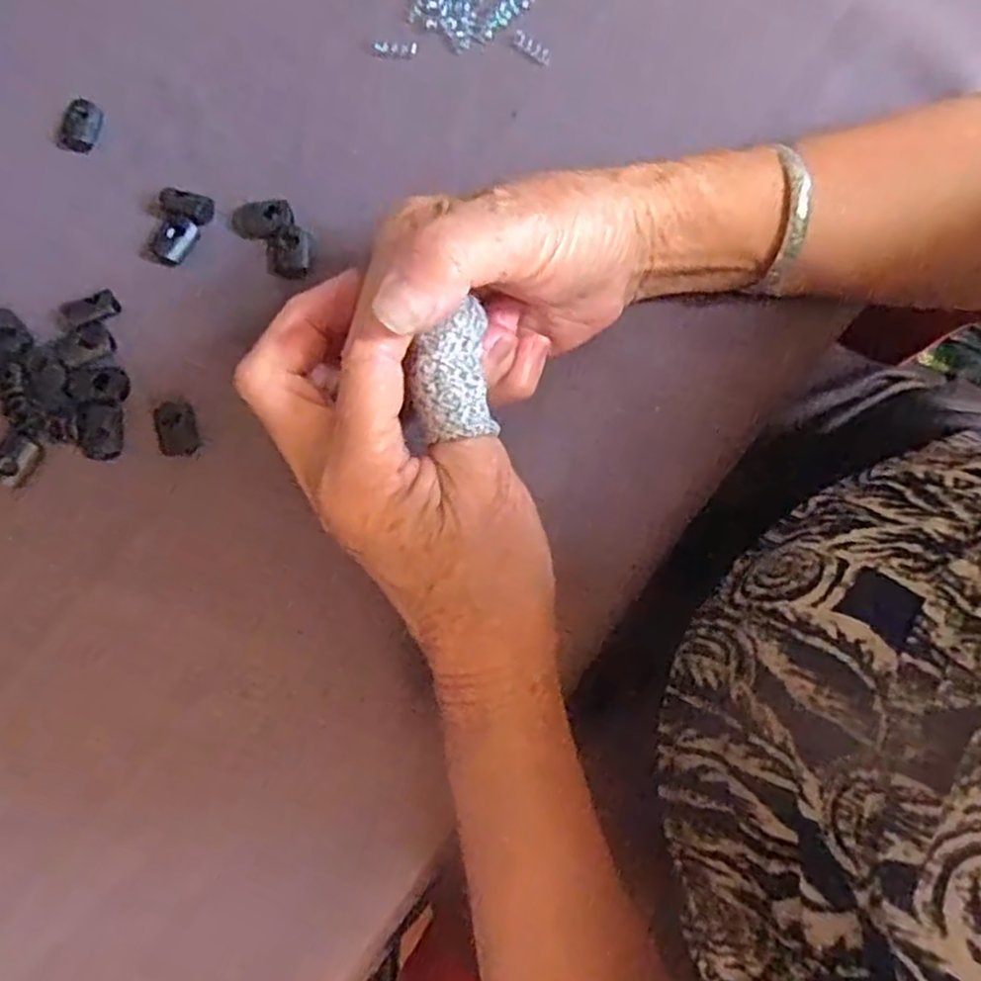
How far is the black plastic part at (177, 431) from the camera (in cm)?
30.4
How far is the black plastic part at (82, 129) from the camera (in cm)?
33.6
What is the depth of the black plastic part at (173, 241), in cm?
32.5
